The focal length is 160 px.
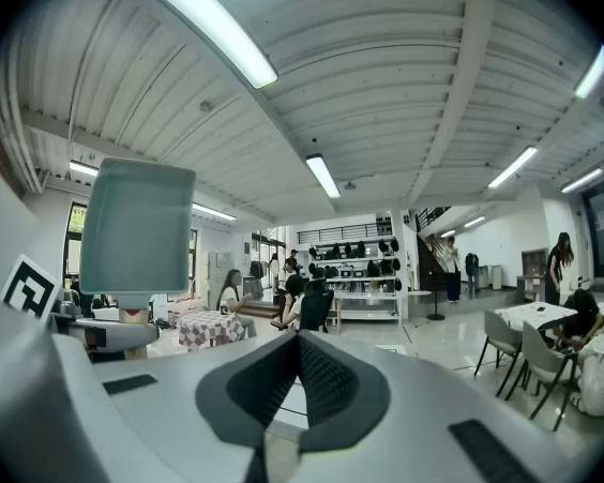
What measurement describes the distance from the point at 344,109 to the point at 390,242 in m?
2.775

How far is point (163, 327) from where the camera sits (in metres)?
2.632

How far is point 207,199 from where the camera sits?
3.370m

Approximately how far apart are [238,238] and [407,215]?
21.046 feet

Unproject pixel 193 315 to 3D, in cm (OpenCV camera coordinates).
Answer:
(-133.0, 89.1, 163.3)

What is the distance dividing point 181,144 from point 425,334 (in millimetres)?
4982

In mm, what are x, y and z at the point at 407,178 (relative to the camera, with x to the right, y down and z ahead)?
(2158, -1317, 2875)

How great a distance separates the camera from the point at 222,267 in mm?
4676

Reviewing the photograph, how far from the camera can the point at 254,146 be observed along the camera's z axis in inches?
81.45

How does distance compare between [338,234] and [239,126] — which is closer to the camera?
[239,126]

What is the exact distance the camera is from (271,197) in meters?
3.680

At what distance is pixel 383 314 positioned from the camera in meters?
3.298

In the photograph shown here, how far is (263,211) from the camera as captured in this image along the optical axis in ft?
14.794

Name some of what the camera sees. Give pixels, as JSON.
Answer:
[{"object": "pan", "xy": [135, 227]}]

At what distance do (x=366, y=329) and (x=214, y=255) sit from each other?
448.8 cm

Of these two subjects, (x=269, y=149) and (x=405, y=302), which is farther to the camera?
(x=405, y=302)

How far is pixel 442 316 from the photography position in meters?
2.749

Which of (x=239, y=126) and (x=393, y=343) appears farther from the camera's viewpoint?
(x=393, y=343)
